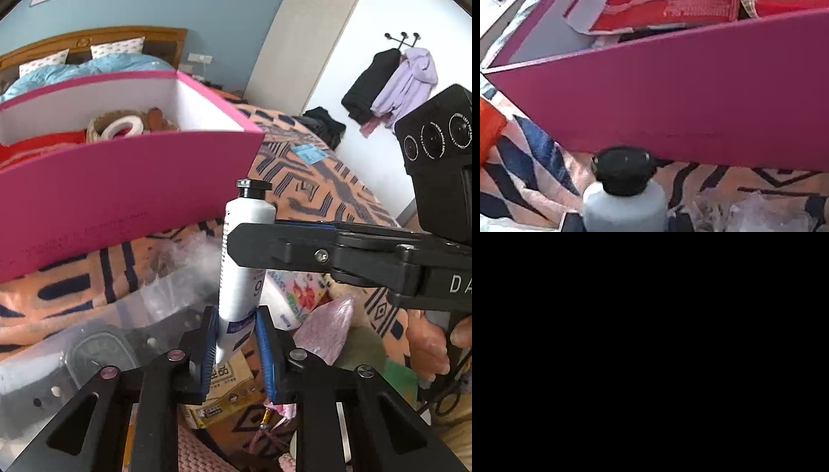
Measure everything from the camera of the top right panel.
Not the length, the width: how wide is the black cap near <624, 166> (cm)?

1.7 centimetres

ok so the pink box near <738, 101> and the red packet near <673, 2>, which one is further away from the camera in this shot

the red packet

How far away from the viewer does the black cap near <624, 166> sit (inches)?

4.2 inches

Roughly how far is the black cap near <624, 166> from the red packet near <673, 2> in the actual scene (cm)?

26.7 centimetres

